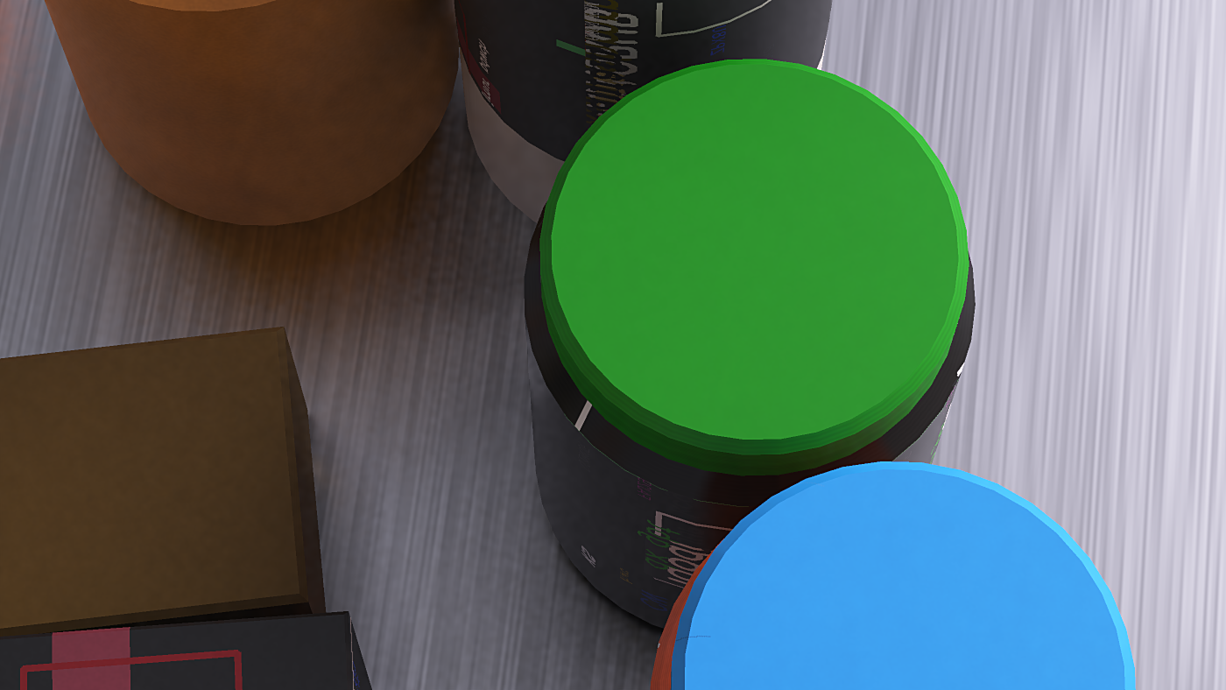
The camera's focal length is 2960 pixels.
Checking the spot at pixel (1050, 652) against the spot at pixel (563, 150), the one with less depth is the spot at pixel (1050, 652).
Taking depth into account, the jar at (734, 313) and the spot at pixel (19, 588) are 0.148 m apart.
Between the spot at pixel (399, 106) and the jar at (734, 313), the nearer to the camera turns out to be the jar at (734, 313).
Of the spot at pixel (212, 332) and the spot at pixel (551, 407), the camera is closer to the spot at pixel (551, 407).
Along the camera's viewing axis, the spot at pixel (19, 588) is 0.548 m out.
